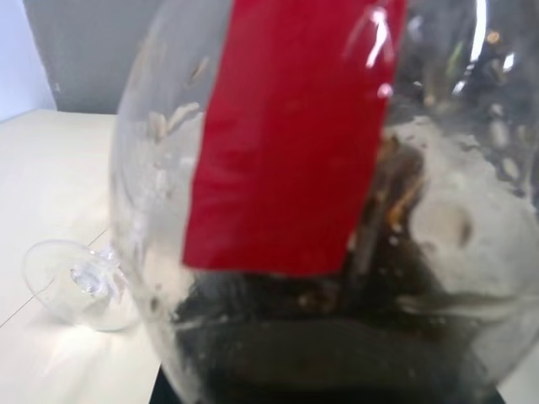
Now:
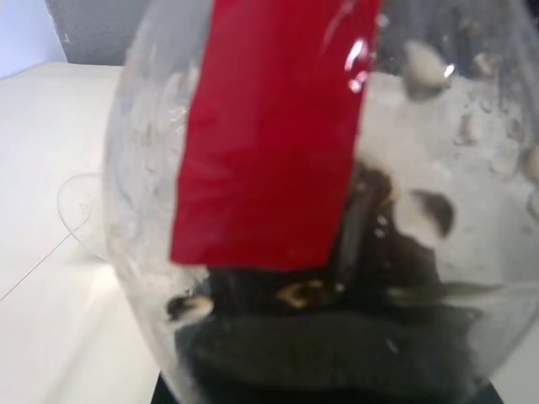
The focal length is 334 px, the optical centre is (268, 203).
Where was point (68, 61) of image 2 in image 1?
[58, 109]
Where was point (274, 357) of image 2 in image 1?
on the gripper
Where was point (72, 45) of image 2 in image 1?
[62, 93]
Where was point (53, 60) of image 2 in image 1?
[42, 107]
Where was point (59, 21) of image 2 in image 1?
[51, 72]
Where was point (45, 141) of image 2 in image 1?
[23, 192]
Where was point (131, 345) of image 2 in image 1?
out of view
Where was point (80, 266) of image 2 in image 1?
[41, 331]
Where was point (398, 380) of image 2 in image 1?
on the gripper
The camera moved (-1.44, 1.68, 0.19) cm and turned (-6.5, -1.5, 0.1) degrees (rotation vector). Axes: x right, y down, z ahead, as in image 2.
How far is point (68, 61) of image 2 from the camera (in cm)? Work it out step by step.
Same point in image 1: (58, 109)
Lens distortion: small
Corrected for the turn = (58, 109) rotated by (6.5, 1.5, -0.1) degrees = (62, 69)
Parallax in y = 69 − 61 = 8 px, too small to triangulate
Depth by eye ≈ 70.2 cm
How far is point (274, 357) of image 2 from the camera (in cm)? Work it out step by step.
Same point in image 1: it moves with the camera, so can't triangulate
Depth by eye ≈ 8.0 cm
